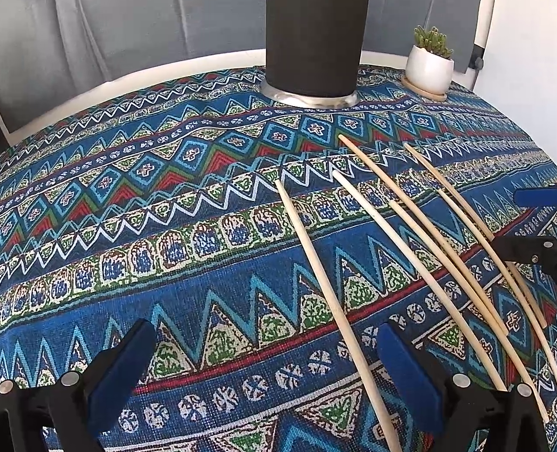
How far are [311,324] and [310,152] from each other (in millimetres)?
131

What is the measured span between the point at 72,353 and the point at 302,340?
117mm

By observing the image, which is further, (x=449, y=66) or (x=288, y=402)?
(x=449, y=66)

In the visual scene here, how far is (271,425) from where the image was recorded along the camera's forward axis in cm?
8.6

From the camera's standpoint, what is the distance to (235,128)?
0.736 feet

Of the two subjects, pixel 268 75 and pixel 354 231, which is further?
pixel 268 75

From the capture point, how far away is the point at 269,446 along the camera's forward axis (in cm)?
8.0

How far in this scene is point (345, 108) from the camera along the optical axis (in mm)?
268

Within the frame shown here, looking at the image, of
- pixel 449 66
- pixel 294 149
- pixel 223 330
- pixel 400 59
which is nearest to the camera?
pixel 223 330

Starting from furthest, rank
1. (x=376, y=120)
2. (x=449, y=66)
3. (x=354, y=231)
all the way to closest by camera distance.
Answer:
(x=449, y=66), (x=376, y=120), (x=354, y=231)

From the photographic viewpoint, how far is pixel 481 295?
0.407 feet

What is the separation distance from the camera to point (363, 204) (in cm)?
16.3

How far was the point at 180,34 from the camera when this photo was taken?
1.140ft

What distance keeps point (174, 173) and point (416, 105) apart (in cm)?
30.4

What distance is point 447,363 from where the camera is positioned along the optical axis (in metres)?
0.10

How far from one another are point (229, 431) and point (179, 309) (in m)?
0.06

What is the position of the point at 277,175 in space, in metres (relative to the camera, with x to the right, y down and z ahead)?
(-0.001, -0.035, 0.182)

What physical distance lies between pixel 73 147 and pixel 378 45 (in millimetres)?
611

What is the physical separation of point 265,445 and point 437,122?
353 mm

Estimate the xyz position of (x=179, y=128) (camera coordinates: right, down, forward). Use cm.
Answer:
(-8.9, -9.1, 22.3)

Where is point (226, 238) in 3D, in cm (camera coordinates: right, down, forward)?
(-2.9, 0.7, 14.6)

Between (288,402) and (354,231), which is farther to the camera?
(354,231)

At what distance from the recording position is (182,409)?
87mm
